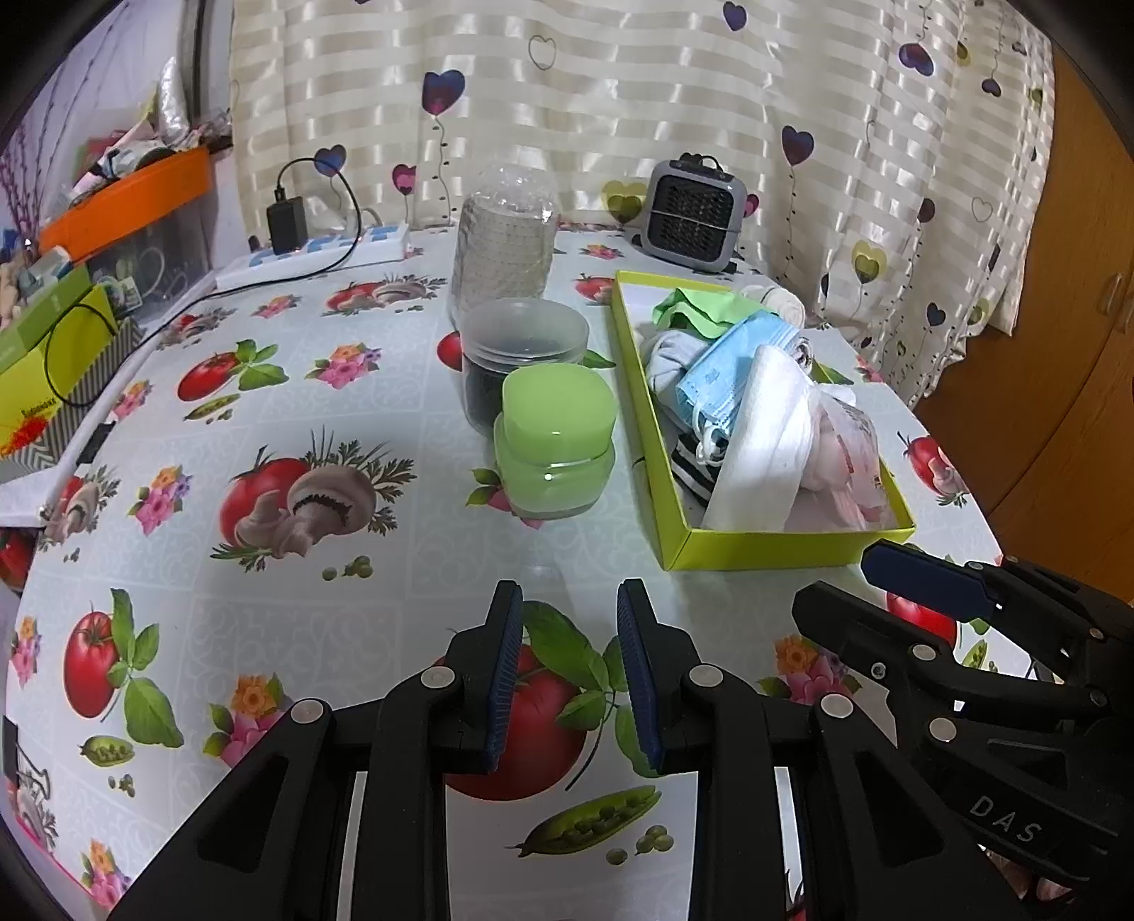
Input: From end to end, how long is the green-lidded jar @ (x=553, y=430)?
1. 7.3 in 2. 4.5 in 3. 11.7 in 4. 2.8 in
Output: 4. 2.8 in
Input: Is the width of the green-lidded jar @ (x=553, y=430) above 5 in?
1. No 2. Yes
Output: 1. No
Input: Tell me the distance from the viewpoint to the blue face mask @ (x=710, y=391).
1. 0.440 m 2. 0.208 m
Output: 2. 0.208 m
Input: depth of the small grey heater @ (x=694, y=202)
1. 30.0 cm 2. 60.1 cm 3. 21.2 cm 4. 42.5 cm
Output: 4. 42.5 cm
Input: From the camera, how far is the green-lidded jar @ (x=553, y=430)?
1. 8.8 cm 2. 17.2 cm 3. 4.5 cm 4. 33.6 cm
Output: 2. 17.2 cm
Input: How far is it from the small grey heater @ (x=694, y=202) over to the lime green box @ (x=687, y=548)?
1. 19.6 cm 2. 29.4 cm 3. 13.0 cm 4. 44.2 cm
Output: 4. 44.2 cm
